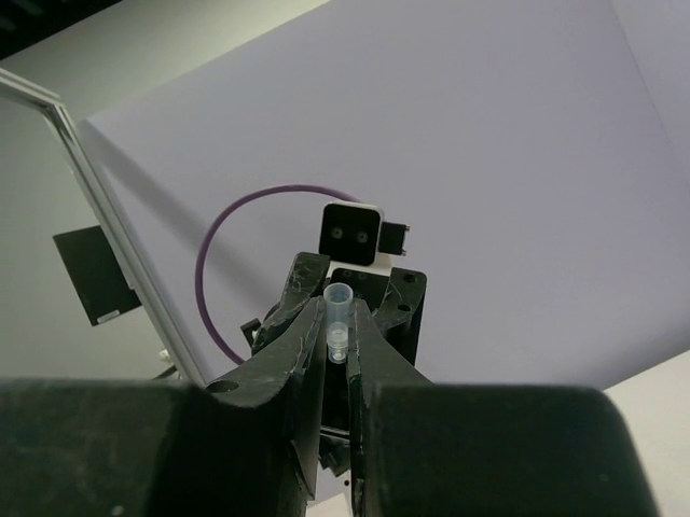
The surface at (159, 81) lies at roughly 199.3 cm from the camera.
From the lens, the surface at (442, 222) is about 80.5 cm away.
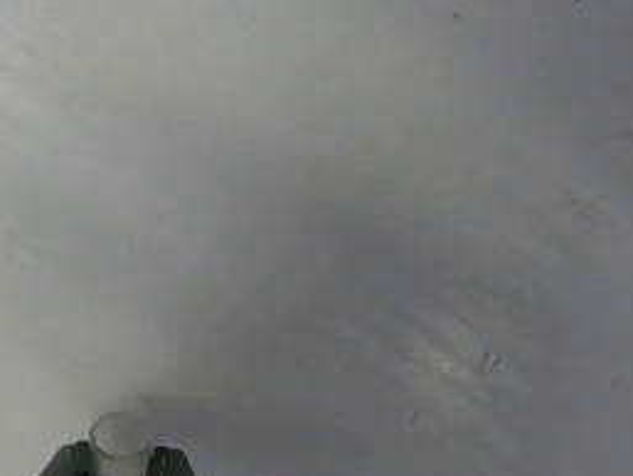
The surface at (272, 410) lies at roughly 15.0 cm from the camera.
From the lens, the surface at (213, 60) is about 12.5 cm away.
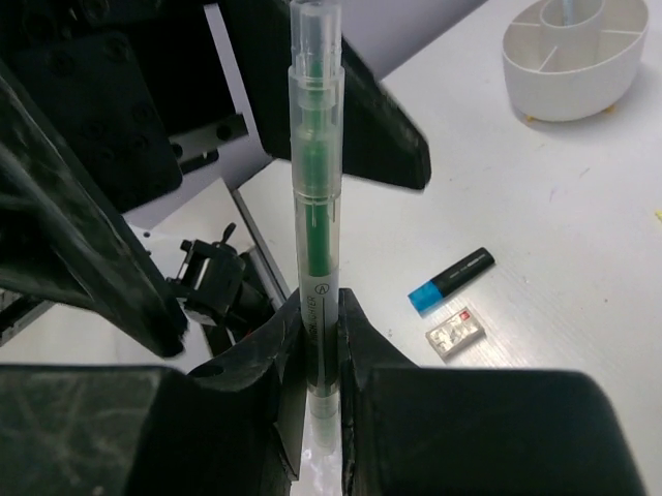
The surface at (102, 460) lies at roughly 2.9 cm from the camera.
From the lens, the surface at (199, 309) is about 44.8 cm away.
